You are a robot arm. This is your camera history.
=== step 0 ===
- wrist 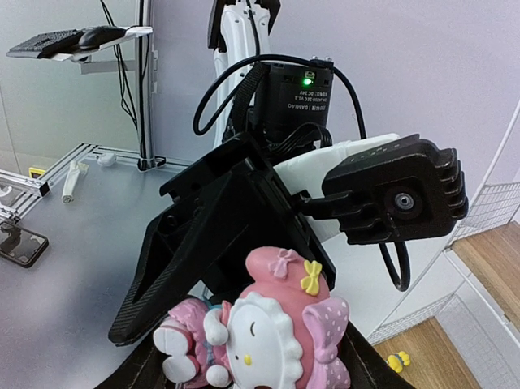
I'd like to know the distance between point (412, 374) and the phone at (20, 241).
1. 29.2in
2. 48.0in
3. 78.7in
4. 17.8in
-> 1
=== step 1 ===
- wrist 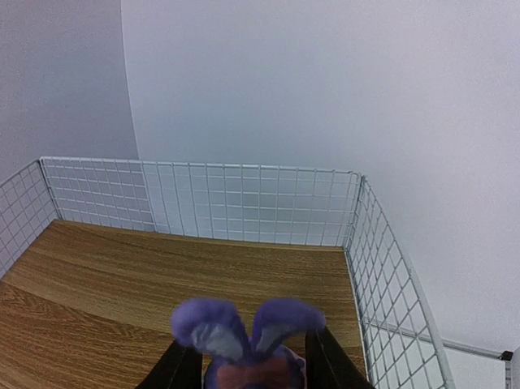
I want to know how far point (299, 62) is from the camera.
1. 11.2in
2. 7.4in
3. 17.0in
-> 3
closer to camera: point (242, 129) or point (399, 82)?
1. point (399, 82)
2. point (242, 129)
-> 1
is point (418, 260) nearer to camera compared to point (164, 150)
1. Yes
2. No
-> 1
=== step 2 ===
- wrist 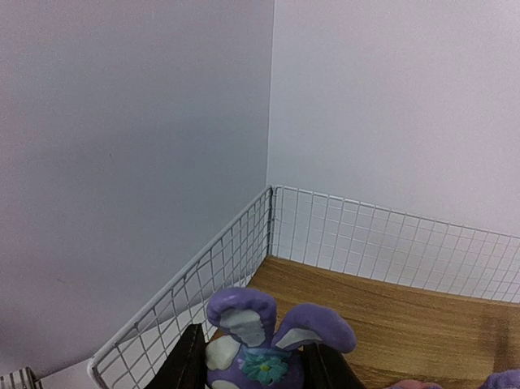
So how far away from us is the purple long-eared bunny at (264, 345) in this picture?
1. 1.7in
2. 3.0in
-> 2
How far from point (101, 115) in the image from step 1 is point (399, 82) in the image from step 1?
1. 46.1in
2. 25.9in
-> 2
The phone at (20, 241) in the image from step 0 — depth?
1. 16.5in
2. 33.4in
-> 1
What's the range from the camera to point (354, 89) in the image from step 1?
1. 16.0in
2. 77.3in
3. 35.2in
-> 1
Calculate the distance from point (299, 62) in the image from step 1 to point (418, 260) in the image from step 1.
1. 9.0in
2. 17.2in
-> 2
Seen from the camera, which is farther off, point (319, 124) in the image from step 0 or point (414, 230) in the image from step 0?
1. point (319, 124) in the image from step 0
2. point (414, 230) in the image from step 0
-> 1
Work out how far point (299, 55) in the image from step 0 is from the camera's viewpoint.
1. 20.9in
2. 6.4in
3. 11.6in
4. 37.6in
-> 1
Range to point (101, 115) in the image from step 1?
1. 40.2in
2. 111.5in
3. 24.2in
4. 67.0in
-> 3
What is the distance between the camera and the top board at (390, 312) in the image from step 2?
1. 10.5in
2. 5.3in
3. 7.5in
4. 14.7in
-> 3
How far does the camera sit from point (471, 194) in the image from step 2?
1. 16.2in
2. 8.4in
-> 1
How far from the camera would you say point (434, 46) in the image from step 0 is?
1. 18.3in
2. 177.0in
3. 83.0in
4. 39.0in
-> 1
